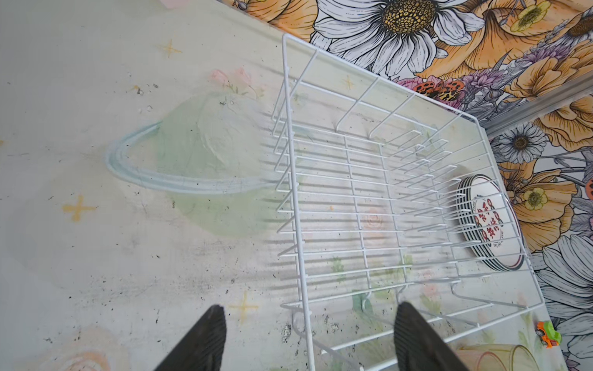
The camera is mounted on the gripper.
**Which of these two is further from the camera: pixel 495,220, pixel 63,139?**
pixel 495,220

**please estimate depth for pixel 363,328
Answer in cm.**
36.3

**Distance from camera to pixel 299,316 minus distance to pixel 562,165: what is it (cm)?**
-34.9

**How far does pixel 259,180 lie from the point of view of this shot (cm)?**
35.7

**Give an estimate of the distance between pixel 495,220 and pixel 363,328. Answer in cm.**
44.2

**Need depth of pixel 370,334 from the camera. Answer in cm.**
36.5

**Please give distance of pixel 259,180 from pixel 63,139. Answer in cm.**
20.3

